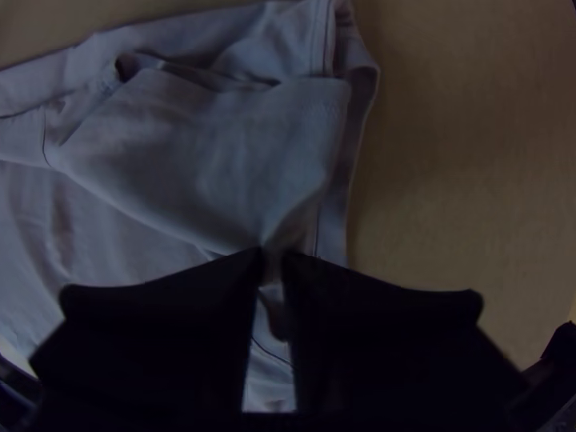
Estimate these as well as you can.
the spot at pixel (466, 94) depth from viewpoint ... 14.1cm
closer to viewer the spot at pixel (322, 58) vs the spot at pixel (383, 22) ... the spot at pixel (322, 58)
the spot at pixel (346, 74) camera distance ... 12.4cm
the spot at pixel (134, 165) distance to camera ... 12.9cm
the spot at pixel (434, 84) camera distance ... 14.1cm
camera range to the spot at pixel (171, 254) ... 16.6cm
